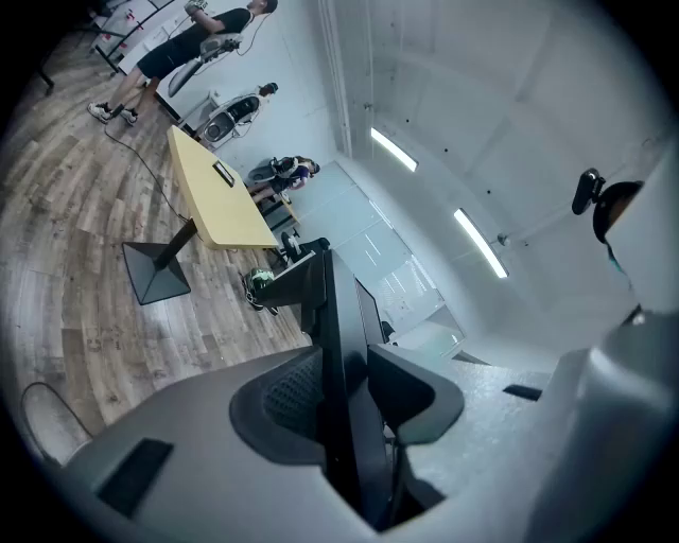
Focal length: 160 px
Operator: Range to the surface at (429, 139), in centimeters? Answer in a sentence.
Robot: The distance from the camera to the surface at (429, 139) is 233.3 centimeters.
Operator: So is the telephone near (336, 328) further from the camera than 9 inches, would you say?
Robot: Nope.
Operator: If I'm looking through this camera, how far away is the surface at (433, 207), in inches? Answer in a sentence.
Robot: The surface at (433, 207) lies at roughly 118.7 inches from the camera.
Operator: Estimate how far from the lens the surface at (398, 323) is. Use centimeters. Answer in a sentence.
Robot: The camera sees the surface at (398, 323) at a depth of 300.2 centimeters.
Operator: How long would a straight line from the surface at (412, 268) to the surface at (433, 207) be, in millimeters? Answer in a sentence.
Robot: Taking depth into account, the surface at (412, 268) and the surface at (433, 207) are 1403 millimeters apart.
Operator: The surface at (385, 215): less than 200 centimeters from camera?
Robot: Nope.
